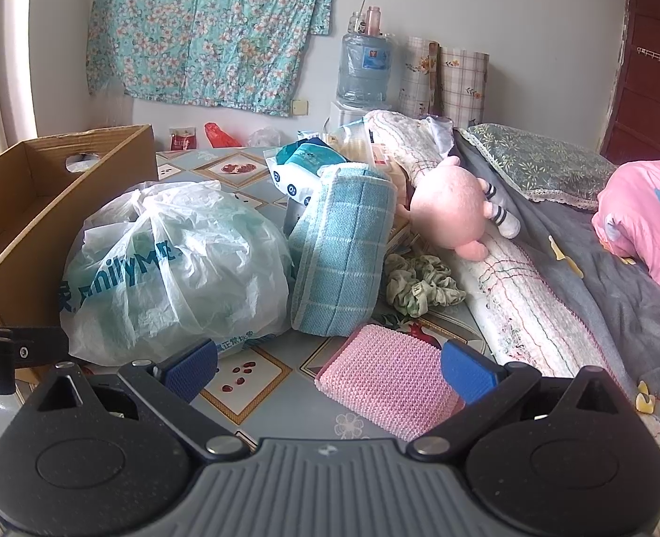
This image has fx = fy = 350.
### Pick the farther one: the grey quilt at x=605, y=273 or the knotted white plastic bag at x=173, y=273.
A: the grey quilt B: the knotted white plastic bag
A

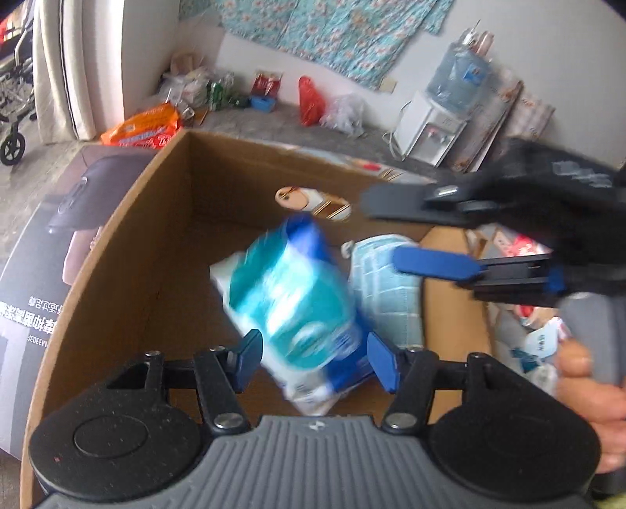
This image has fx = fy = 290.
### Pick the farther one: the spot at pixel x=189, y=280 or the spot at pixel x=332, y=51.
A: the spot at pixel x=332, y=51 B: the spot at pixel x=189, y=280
A

